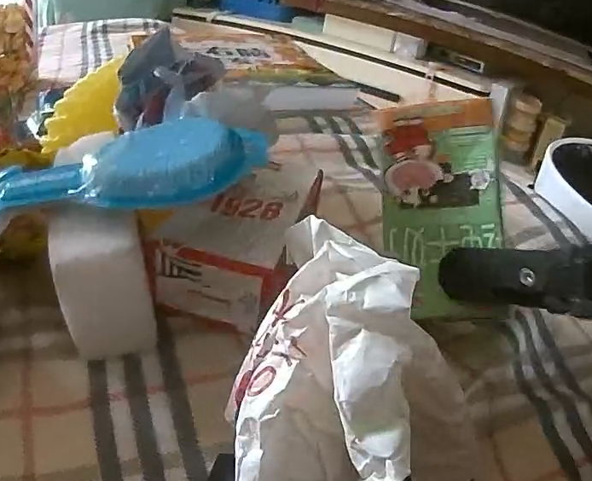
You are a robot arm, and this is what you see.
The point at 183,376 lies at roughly 17.2cm from the camera.
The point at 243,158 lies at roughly 16.1cm from the camera.
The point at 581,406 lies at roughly 17.6cm from the camera.
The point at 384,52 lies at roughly 150.0cm from the camera.
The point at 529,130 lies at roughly 136.8cm from the camera.
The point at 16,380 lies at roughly 16.1cm from the camera.
